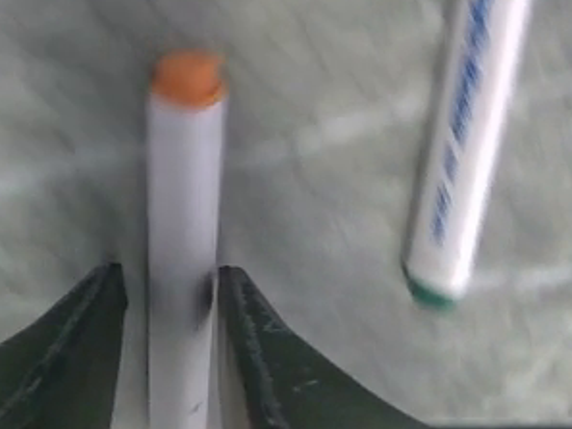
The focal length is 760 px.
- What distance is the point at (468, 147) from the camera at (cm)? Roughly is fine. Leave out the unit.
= 15
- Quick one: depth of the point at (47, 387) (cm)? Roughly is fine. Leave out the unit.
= 8
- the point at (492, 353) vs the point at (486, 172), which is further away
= point at (492, 353)
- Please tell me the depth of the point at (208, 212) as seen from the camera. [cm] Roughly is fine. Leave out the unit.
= 14
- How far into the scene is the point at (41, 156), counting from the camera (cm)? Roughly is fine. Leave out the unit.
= 13
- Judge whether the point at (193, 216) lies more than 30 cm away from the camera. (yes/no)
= no
